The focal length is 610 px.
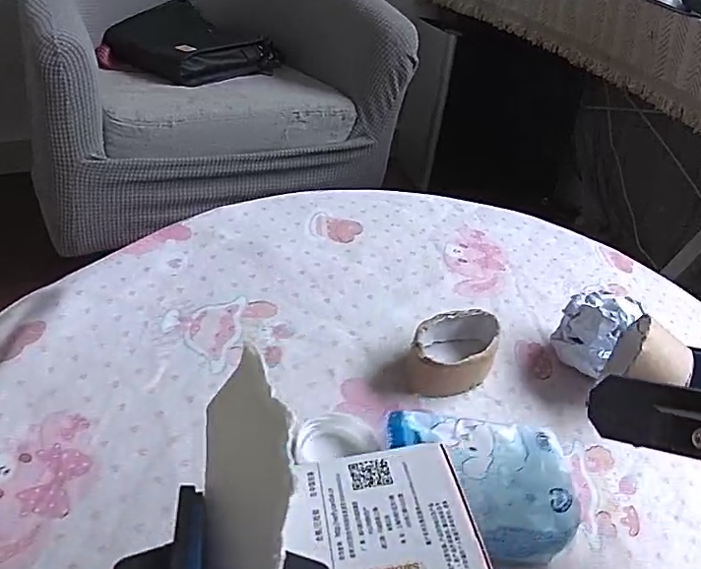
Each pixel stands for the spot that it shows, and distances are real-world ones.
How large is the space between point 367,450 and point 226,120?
34.20 inches

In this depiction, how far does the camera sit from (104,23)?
3.949 feet

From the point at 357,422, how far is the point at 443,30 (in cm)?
144.1

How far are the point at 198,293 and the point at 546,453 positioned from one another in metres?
0.185

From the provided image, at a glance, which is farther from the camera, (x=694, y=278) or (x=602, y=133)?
(x=602, y=133)

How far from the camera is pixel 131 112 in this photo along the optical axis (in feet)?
3.068

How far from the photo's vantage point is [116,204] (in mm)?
987

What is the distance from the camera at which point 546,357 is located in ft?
1.020

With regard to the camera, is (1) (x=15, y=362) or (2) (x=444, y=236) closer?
(1) (x=15, y=362)

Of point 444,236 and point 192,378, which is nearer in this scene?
point 192,378

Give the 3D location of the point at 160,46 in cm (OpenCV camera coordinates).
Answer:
(-36.5, -49.8, 113.4)

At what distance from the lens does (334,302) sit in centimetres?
31.5

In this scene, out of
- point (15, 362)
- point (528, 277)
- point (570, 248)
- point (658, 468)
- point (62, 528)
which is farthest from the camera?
point (570, 248)

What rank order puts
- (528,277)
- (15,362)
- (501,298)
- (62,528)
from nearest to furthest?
(62,528) → (15,362) → (501,298) → (528,277)

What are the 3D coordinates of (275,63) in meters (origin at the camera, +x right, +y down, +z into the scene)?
(-0.145, -0.481, 1.248)

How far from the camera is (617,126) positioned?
1.550 meters

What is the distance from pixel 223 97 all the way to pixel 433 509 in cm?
100.7

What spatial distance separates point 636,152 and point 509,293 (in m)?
1.383

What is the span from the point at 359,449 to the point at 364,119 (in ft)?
3.272

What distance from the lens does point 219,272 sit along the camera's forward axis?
32.0cm

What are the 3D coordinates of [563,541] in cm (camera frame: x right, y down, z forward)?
(8.2, 9.0, 19.8)

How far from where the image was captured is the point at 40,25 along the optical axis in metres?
0.774

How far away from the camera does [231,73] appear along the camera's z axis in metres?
1.151
